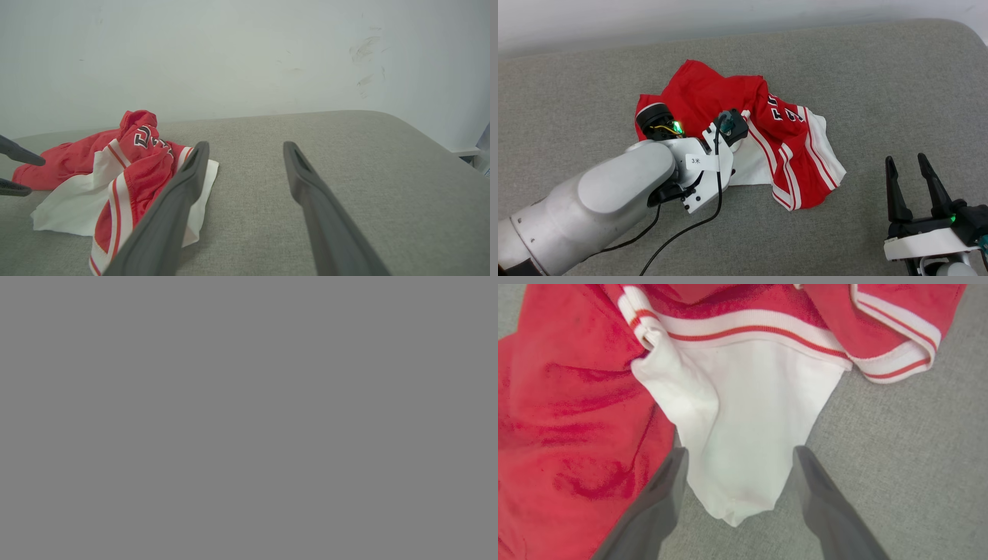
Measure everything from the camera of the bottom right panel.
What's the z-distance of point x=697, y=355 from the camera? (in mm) about 176 millimeters
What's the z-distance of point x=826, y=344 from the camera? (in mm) about 163 millimeters
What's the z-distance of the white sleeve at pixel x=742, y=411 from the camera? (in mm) about 167 millimeters
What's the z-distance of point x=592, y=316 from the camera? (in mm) about 144 millimeters
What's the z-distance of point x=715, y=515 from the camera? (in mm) about 154 millimeters
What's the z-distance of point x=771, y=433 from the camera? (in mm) about 161 millimeters
